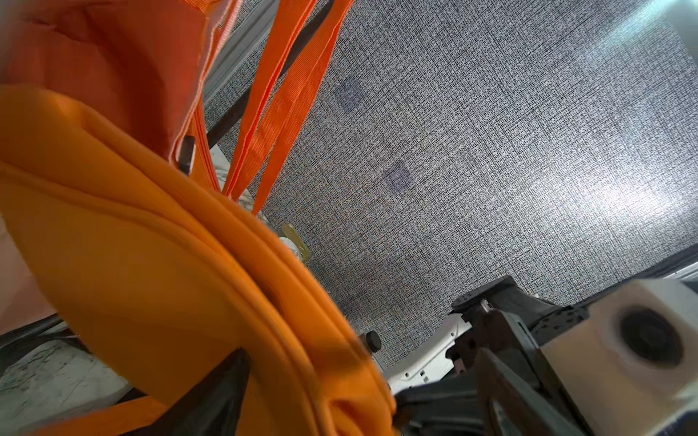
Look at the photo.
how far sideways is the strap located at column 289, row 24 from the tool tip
Left by 5.8 centimeters.

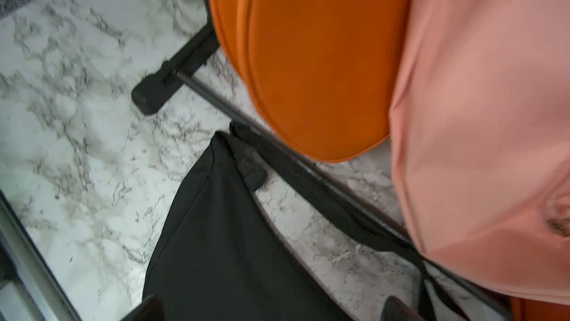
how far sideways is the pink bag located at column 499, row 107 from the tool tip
Right by 12.3 centimeters.

